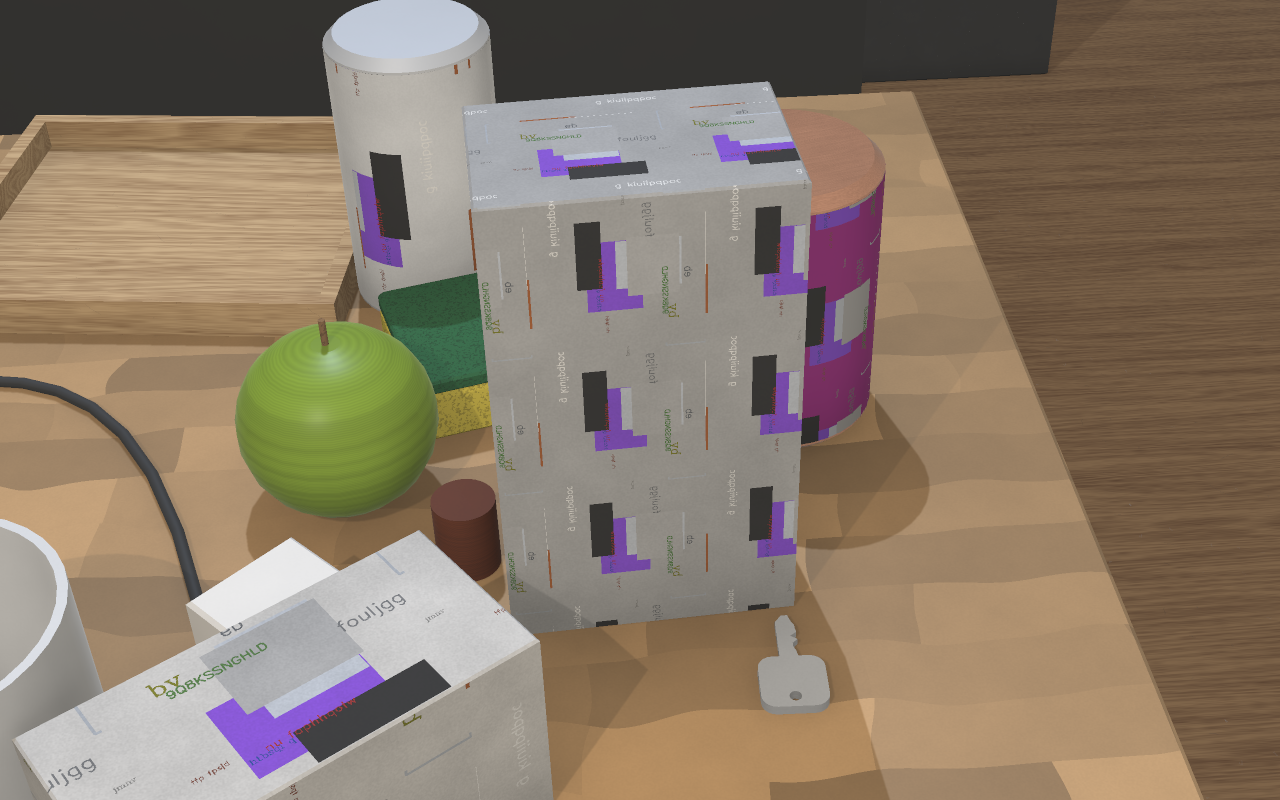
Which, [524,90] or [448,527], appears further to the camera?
[524,90]

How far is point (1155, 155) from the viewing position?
2705 mm

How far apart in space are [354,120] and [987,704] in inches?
12.93

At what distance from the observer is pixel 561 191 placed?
47.1 cm

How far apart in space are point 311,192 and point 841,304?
0.308m

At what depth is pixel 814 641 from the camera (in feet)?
1.835

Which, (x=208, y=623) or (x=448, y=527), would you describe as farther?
(x=448, y=527)

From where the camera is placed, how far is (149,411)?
26.38 inches

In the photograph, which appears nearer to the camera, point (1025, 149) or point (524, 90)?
point (524, 90)

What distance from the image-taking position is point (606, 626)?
1.862 feet

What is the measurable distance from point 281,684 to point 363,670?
0.022 metres

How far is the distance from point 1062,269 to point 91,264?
1.901 m

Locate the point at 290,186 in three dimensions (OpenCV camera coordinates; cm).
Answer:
(-16.7, -10.2, 80.5)

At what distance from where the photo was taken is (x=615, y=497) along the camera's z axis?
20.99 inches

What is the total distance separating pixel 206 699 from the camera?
17.75 inches

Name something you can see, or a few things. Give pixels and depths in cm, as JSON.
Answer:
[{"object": "key", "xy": [792, 676], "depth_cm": 54.2}, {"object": "cap", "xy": [467, 526], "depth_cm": 57.1}]

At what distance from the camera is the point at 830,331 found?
23.92 inches

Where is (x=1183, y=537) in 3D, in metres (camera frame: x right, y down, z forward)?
(0.639, 0.162, 1.978)
